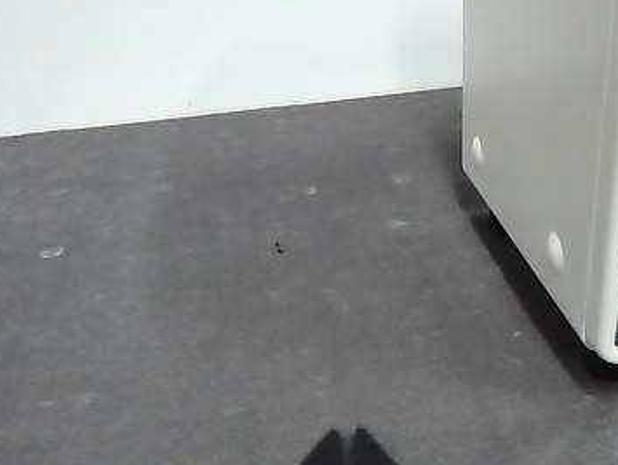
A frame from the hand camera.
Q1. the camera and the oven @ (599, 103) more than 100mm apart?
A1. yes

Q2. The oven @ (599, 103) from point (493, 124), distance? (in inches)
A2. It comes to 5.2in.

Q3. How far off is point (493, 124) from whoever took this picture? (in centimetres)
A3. Depth: 41.2cm.

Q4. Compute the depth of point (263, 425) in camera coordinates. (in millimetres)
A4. It's roughly 340mm from the lens.

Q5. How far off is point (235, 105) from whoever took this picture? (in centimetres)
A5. 74.3cm or so.

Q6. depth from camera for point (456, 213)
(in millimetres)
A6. 509mm from the camera.

